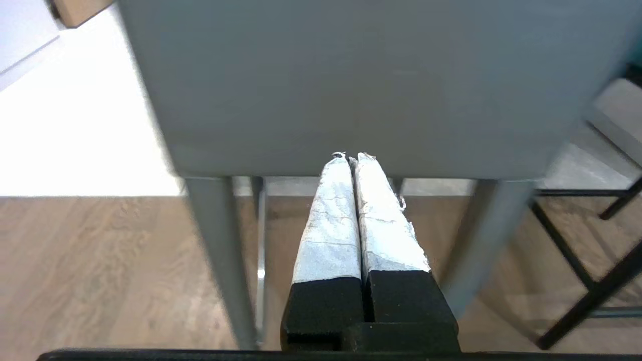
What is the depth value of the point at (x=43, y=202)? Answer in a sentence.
From where the picture was taken, the point at (x=43, y=202) is about 96.0 cm away.
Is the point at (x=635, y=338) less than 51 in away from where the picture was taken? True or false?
true
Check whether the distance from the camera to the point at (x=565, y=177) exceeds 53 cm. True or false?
true
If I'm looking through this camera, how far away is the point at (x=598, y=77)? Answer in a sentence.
Looking through the camera, the point at (x=598, y=77) is about 24.3 cm away.
